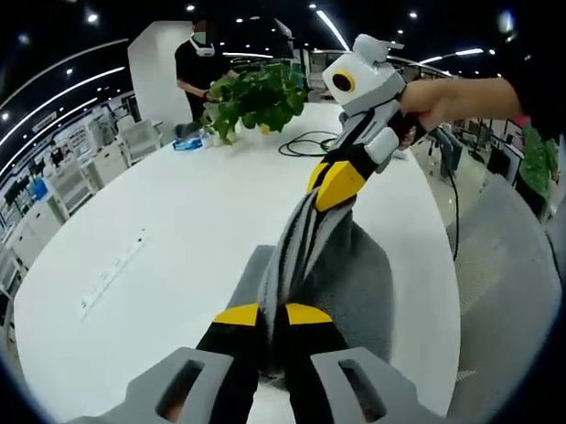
What distance is the person at (x=199, y=62) from the camera at?
A) 416.0 cm
B) 106.9 cm
C) 820.5 cm
D) 210.9 cm
=> B
Work out how far the green plant at (x=259, y=99) is from the camera's viewpoint.
A) 53.3 cm
B) 113.3 cm
=> A
Relative to the camera, is the spot at pixel (x=244, y=247) farther off than the towel at (x=346, y=276)?
A) Yes
B) No
=> A
Tell me the distance from the viewpoint to the white tabletop at (x=158, y=231).
A) 71.8 cm
B) 34.6 cm
=> B
Measure how far the spot at pixel (x=120, y=242) and the white tabletop at (x=158, y=231) are from each other.
A) 21.7 cm
B) 11.8 cm
=> B
